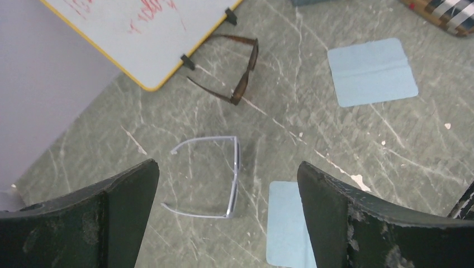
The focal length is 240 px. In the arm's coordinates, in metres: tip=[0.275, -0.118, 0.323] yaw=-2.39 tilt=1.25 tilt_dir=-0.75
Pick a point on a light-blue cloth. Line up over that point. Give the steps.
Light-blue cloth: at (370, 70)
Going straight down, the gripper lands at: (268, 203)
Offset right in the picture ~ 0.209 m
Offset up in the picture ~ 0.249 m
Picture right, in the arm's axes = (cos(yaw), sin(yaw)) = (cos(-2.39), sin(-2.39)) = (-0.731, -0.683)
Picture up, in the arm's axes = (-sin(yaw), cos(yaw)) = (0.683, -0.731)
Move = offset right * picture right + offset up * picture up = 0.209 * (-0.731, -0.683) + 0.249 * (0.683, -0.731) = (0.017, -0.325) m
Target = tip + move = (0.275, -0.118) + (0.017, -0.325) = (0.292, -0.443) m
Length of the move = sqrt(0.017**2 + (-0.325)**2) = 0.325 m
Lined up before moving (within 0.02 m)? 0.325 >= 0.02, so no
